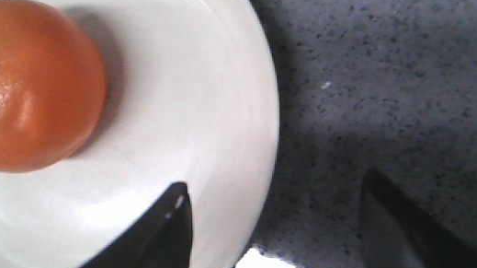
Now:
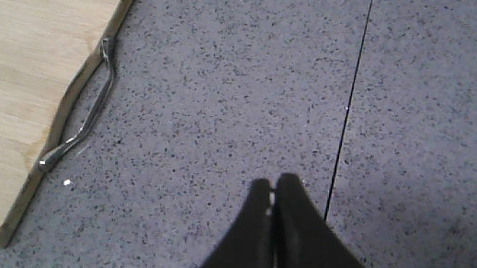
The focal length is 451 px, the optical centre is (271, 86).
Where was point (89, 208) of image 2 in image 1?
out of view
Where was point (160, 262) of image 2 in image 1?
out of view
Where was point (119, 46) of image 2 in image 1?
out of view
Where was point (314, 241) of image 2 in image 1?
on the gripper
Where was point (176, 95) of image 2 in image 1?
out of view
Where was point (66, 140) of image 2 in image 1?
out of view
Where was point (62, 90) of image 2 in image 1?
out of view
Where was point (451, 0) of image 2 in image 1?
out of view
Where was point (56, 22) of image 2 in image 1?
out of view
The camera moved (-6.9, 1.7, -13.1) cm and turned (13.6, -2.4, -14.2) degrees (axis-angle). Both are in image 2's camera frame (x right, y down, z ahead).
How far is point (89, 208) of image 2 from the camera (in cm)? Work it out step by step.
Match in image 1: out of view, so can't triangulate
Depth by eye: about 33.1 cm
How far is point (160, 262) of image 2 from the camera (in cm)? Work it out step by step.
Match in image 1: out of view, so can't triangulate
Depth by eye: about 31.1 cm
